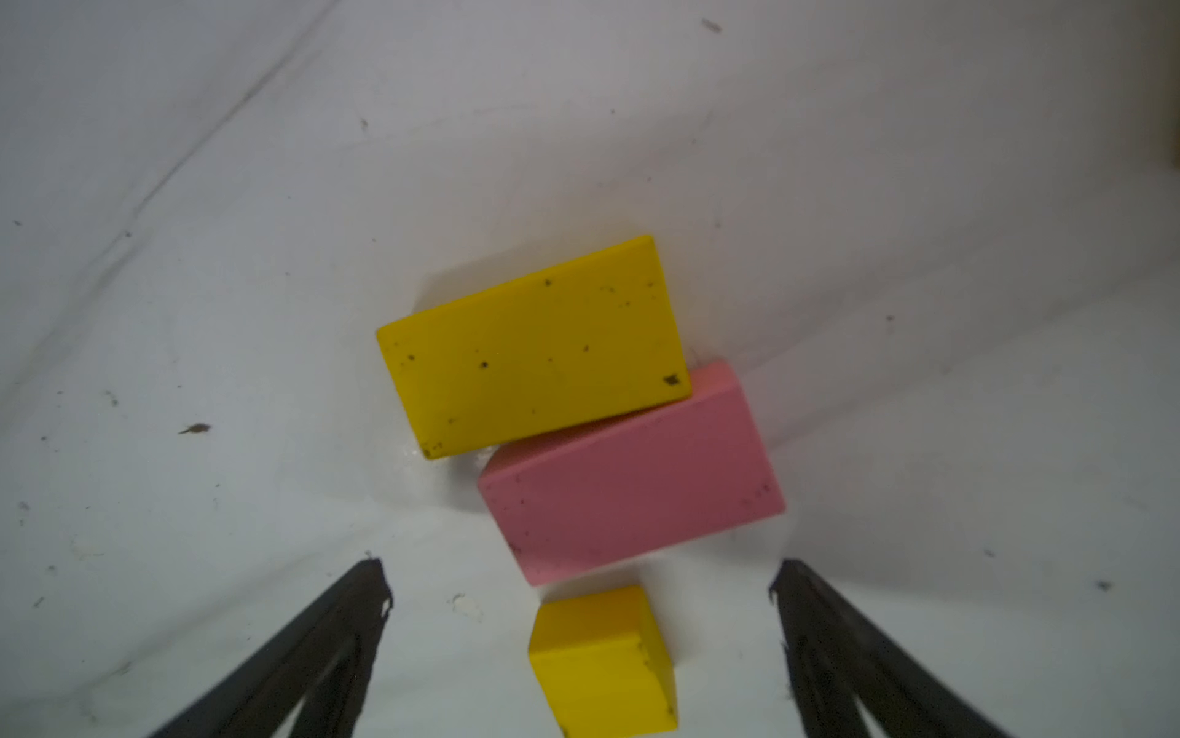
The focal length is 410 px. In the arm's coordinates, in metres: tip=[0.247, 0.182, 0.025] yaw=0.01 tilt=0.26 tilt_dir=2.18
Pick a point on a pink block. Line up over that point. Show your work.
Pink block: at (596, 493)
Going straight down, the gripper lands at: (580, 583)
Error right in the picture: about 0.003 m
Error up in the picture: about 0.023 m
Picture right, in the arm's axes = (cos(yaw), sin(yaw)) = (cos(0.01), sin(0.01)) = (1.000, 0.010)
Picture up, in the arm's axes = (-sin(yaw), cos(yaw)) = (-0.010, 1.000)
Move = error right * picture right + error up * picture up = 0.003 * (1.000, 0.010) + 0.023 * (-0.010, 1.000) = (0.003, 0.023) m
New position = tip + move = (0.247, 0.182) + (0.003, 0.023) = (0.250, 0.205) m
Length of the move = sqrt(0.003^2 + 0.023^2) = 0.023 m
Lined up before moving (within 0.02 m)? 0.023 >= 0.02, so no
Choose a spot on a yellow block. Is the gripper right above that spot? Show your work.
Yellow block: at (550, 352)
Going straight down, the gripper lands at: (580, 583)
Error right in the picture: about -0.006 m
Error up in the picture: about 0.052 m
Picture right, in the arm's axes = (cos(yaw), sin(yaw)) = (cos(0.01), sin(0.01)) = (1.000, 0.010)
Picture up, in the arm's axes = (-sin(yaw), cos(yaw)) = (-0.010, 1.000)
Move = error right * picture right + error up * picture up = -0.006 * (1.000, 0.010) + 0.052 * (-0.010, 1.000) = (-0.007, 0.052) m
New position = tip + move = (0.247, 0.182) + (-0.007, 0.052) = (0.240, 0.234) m
Length of the move = sqrt((-0.007)^2 + 0.052^2) = 0.052 m
Lined up (within 0.02 m)? 0.052 >= 0.02, so no
